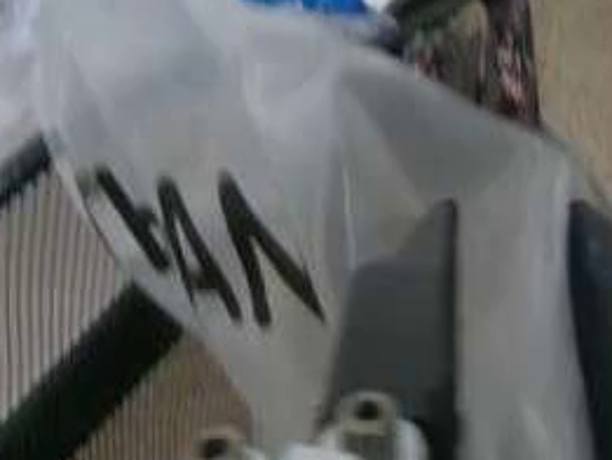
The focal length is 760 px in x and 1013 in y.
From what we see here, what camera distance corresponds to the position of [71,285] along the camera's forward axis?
1.662 ft

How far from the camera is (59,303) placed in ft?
1.67

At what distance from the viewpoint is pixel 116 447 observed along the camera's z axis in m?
0.54

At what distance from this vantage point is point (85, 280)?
513 millimetres

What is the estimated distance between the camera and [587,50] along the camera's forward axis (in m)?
0.57

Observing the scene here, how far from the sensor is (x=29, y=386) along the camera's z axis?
0.52m

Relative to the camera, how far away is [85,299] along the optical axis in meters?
0.52

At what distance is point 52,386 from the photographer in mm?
521

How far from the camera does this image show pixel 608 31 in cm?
57.0
